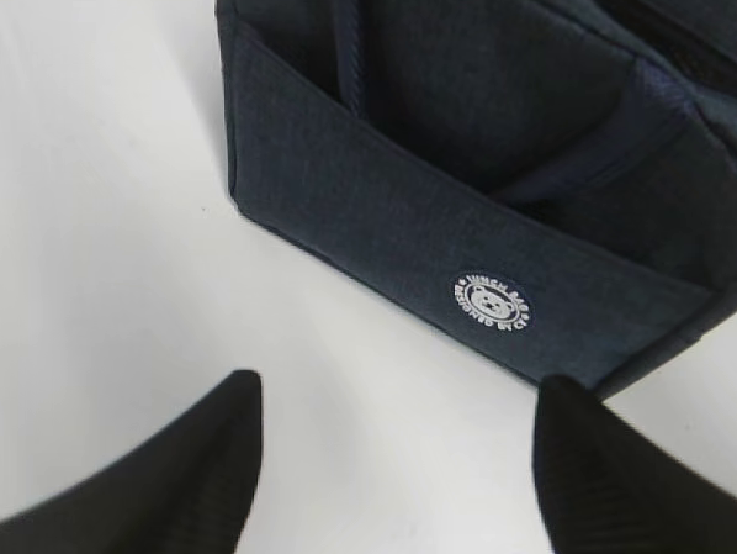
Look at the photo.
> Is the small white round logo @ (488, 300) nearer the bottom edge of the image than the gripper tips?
No
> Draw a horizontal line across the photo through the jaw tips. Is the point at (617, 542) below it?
Yes
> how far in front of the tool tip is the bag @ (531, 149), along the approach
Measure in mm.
103 mm
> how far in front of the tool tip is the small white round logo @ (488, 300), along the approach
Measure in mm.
136 mm
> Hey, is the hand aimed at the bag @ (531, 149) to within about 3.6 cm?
No
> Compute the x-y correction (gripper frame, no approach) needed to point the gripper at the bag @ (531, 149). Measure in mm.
45 mm to the right, then 30 mm up
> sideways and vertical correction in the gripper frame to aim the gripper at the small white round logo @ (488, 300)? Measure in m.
0.040 m to the right, then 0.043 m down
